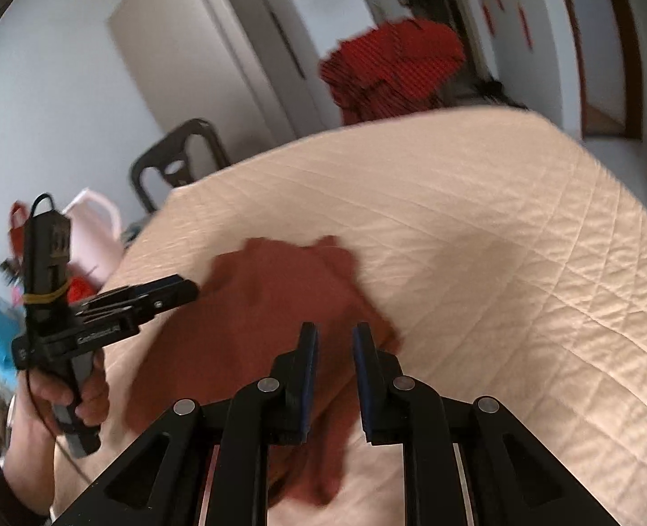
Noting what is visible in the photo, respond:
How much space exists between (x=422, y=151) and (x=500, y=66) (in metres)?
3.129

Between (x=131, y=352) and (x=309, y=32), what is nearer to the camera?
(x=131, y=352)

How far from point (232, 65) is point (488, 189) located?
106.2 cm

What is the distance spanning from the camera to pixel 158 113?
3.368ft

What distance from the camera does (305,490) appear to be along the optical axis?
0.112 meters

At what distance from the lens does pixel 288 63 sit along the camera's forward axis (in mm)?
1074

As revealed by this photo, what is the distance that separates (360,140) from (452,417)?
452 millimetres

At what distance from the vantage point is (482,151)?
0.281 metres

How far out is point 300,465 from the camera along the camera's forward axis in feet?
0.403

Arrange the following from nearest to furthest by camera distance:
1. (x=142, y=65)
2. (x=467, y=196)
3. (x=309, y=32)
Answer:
(x=467, y=196) → (x=142, y=65) → (x=309, y=32)

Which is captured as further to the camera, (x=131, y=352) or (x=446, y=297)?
(x=131, y=352)

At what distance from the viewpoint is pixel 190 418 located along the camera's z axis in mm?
62

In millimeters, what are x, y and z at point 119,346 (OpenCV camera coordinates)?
(-279, 113, 290)

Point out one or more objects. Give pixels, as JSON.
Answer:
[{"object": "garment", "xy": [254, 311]}]

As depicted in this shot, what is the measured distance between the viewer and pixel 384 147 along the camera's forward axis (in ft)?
1.246

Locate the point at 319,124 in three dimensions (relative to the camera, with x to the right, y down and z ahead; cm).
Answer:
(-2.6, -72.7, 133.4)

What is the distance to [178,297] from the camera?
19.0 centimetres

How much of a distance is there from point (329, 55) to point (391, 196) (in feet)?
2.604
